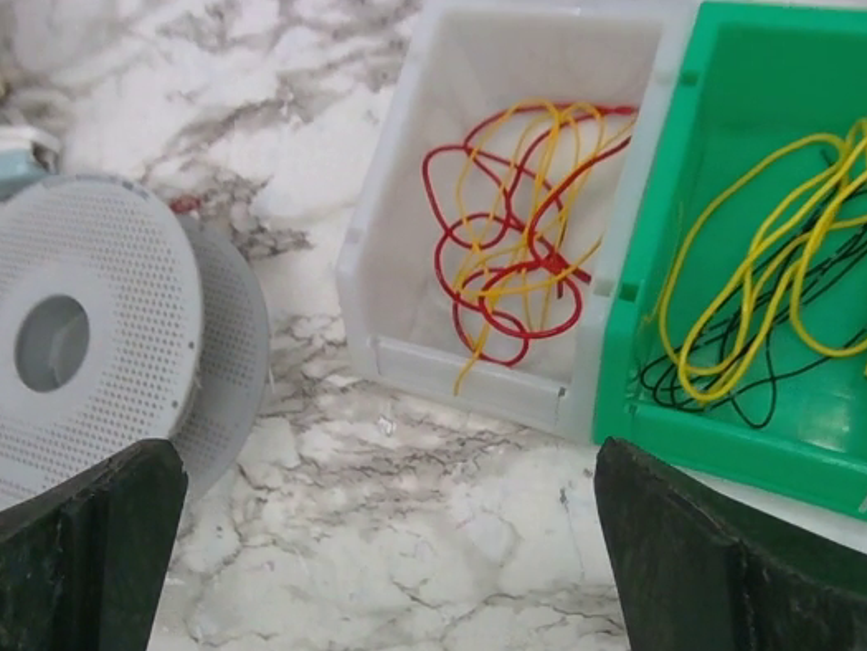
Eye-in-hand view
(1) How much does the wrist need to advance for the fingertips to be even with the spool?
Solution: 16.9 centimeters
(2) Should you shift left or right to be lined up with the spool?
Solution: Left
